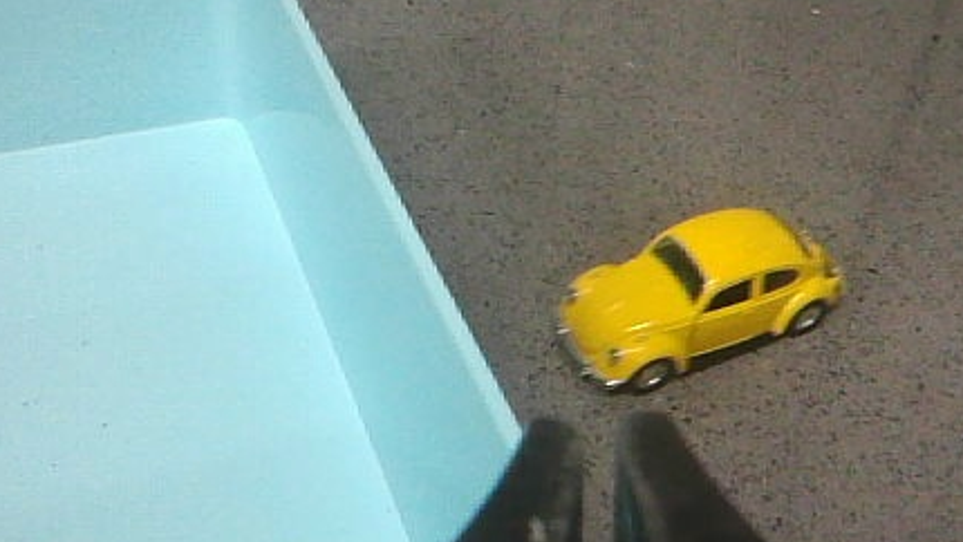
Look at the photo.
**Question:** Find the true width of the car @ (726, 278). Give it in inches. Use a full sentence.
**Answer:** The true width of the car @ (726, 278) is 1.8 inches.

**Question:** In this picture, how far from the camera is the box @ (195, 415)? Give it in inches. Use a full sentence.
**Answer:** The z-distance from the camera to the box @ (195, 415) is 14.2 inches.

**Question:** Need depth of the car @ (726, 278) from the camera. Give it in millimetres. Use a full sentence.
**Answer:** Looking through the camera, the car @ (726, 278) is about 383 millimetres away.

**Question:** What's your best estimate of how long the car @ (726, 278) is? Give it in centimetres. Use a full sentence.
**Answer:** From one end to the other, the car @ (726, 278) is roughly 10.5 centimetres.

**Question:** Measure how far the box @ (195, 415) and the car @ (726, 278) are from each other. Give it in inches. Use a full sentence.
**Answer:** In the real scene, the box @ (195, 415) and the car @ (726, 278) are separated by 7.2 inches, point to point.

